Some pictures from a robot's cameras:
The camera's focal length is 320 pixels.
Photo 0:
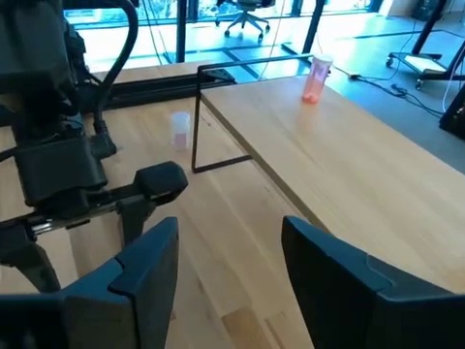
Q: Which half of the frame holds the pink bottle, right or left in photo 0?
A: right
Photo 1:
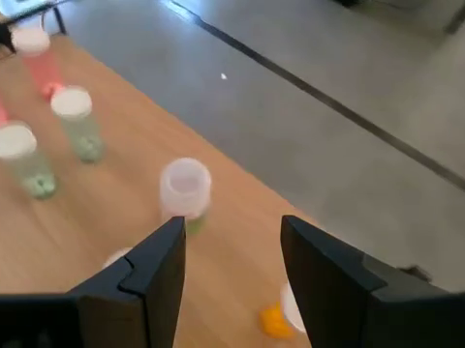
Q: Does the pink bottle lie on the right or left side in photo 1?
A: left
